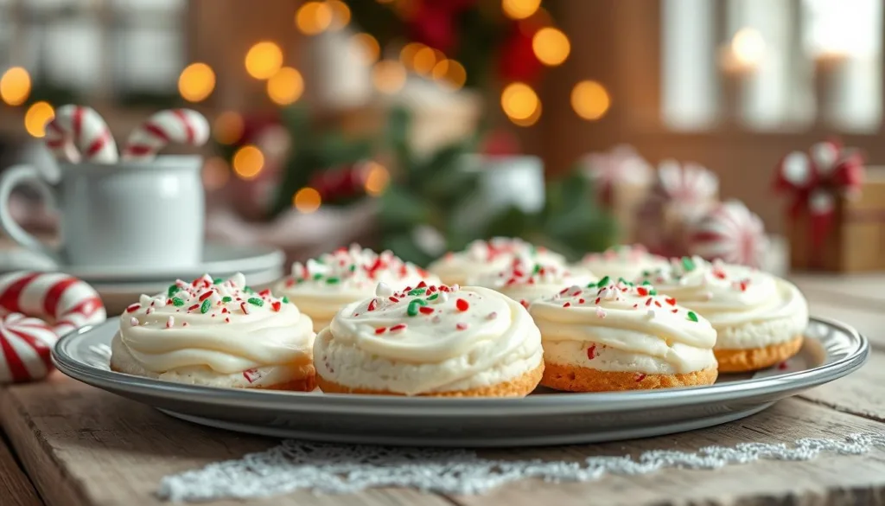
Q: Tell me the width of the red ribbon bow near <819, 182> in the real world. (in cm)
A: about 5.0cm
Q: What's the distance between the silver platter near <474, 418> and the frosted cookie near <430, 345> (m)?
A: about 0.033m
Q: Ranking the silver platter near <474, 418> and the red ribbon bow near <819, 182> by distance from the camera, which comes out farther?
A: the red ribbon bow
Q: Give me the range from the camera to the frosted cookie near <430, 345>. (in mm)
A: about 496mm
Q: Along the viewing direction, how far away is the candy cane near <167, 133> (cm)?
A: about 71.4cm
